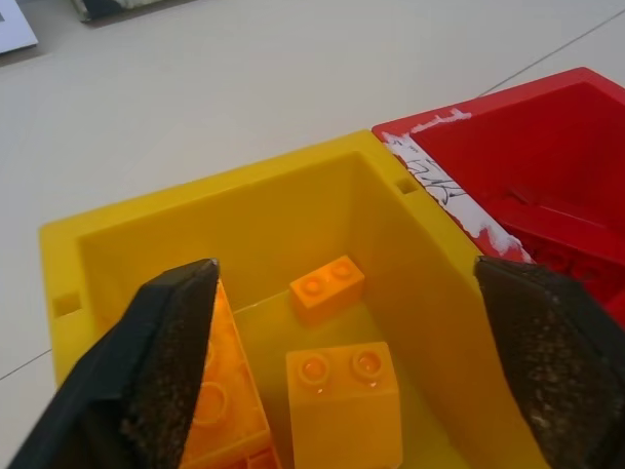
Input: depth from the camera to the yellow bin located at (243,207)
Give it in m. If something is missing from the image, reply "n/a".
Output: About 0.145 m.
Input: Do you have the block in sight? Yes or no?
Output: yes
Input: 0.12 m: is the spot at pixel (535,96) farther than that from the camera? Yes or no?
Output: yes
